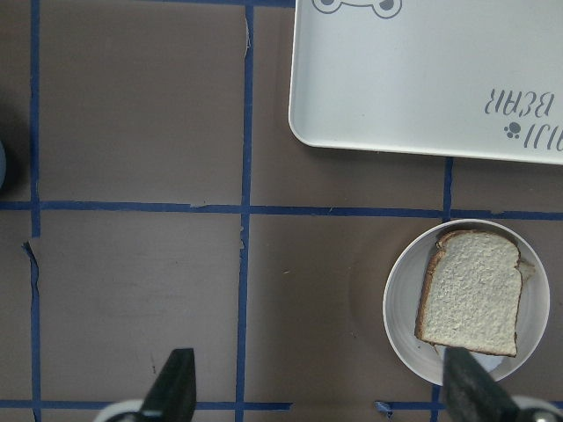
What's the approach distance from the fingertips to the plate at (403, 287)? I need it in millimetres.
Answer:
296 mm in the pointing direction.
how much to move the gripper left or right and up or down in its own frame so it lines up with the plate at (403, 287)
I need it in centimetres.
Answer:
Aligning the claw with the plate at (403, 287) in the gripper's own frame takes 12.3 cm to the right and 6.0 cm down.
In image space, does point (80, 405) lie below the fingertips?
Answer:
Yes.
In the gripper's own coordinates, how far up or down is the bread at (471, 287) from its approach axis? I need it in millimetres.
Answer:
The TCP, moving up or down in gripper coordinates to center on the bread at (471, 287), needs to go 59 mm down.
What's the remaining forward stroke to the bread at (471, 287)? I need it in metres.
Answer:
0.292 m along the approach axis.
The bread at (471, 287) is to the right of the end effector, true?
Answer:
yes
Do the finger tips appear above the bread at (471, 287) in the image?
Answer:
No.
